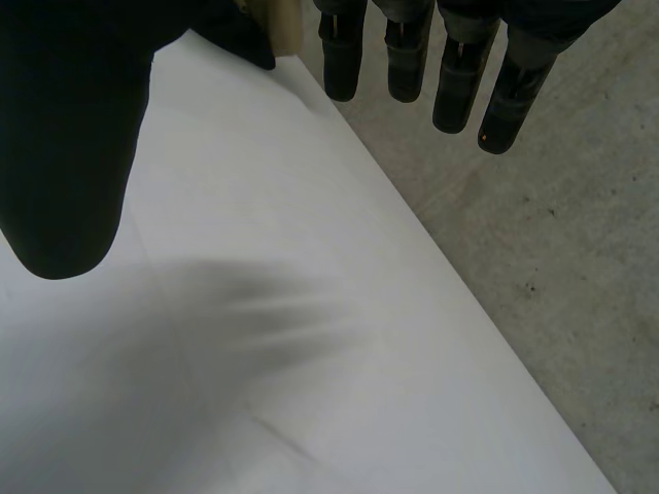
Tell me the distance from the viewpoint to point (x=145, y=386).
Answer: Point (x=145, y=386) sits about 17.3 cm away.
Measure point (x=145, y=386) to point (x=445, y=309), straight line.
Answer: Estimated: 39.7 cm.
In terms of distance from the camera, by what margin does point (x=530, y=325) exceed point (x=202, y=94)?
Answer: 20.2 cm, approximately.
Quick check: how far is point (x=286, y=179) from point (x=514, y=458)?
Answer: Approximately 34.3 cm.
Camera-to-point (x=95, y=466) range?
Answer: Point (x=95, y=466) sits about 14.2 cm away.
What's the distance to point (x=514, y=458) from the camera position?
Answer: 37.4 cm from the camera.
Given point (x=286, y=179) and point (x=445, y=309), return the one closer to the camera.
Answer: Point (x=286, y=179) sits closer.
